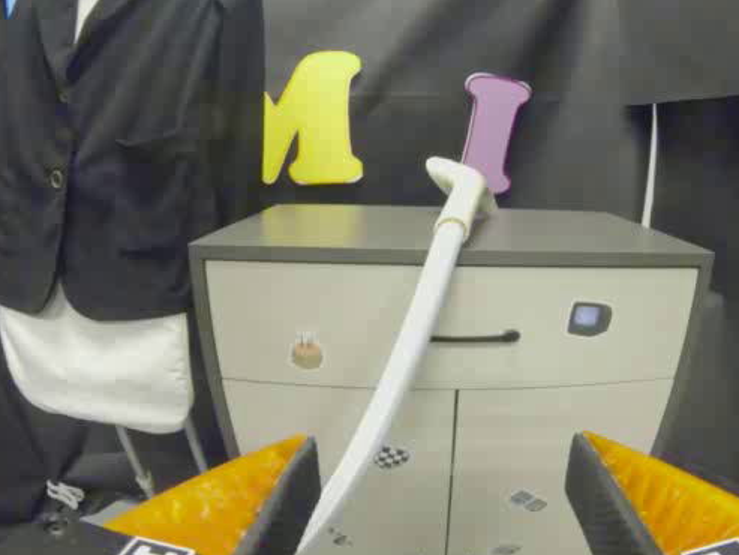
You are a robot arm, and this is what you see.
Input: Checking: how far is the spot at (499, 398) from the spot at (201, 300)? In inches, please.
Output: approximately 14.0 in
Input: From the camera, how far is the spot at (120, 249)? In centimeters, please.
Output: approximately 56.7 cm
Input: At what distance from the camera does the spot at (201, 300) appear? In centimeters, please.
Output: approximately 51.8 cm
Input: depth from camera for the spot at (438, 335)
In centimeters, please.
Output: approximately 50.0 cm
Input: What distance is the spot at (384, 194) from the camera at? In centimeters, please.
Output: approximately 103.1 cm
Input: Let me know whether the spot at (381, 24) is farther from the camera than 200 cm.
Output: no
